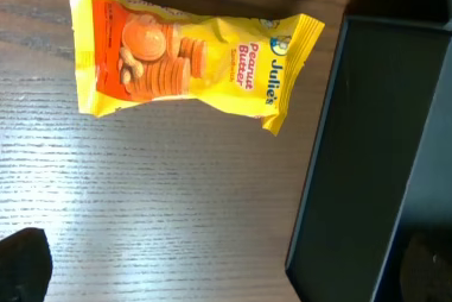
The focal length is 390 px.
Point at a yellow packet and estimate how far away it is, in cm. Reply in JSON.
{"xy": [158, 52], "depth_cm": 18.0}
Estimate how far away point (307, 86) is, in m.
0.24
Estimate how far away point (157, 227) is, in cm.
24.3
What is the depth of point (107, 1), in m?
0.18
